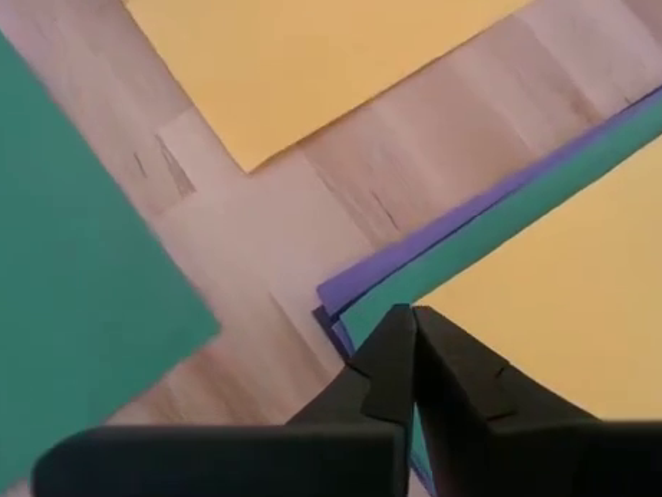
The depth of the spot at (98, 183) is 7 inches.
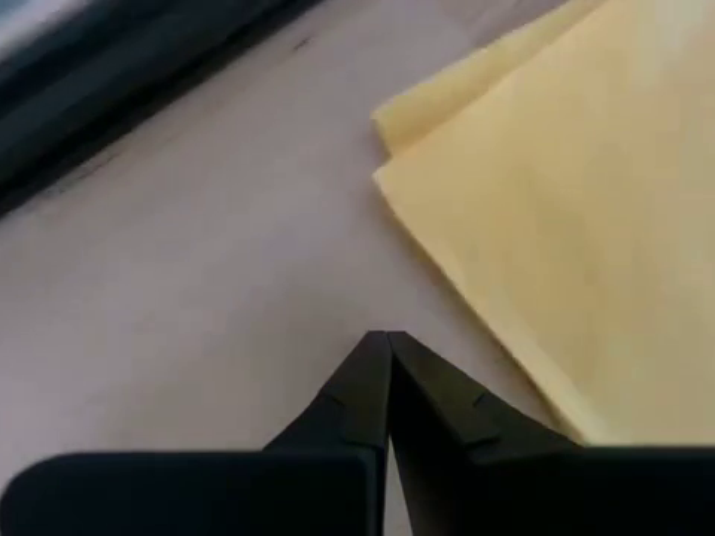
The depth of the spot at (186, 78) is 5 inches.
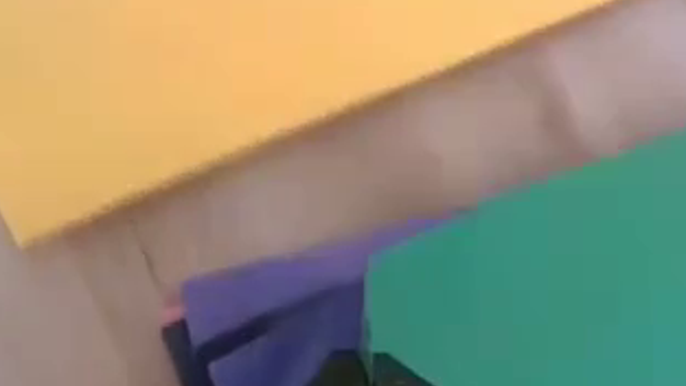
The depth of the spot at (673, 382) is 7 inches.
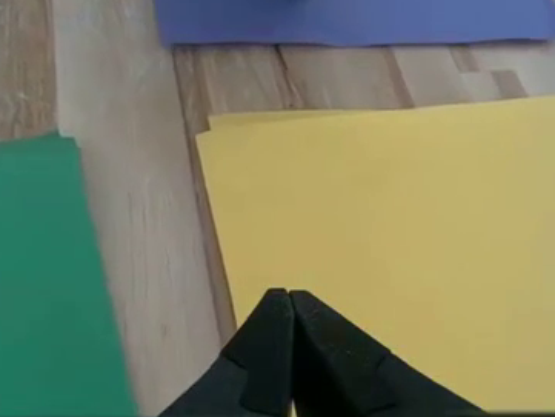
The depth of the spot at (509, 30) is 15 inches.
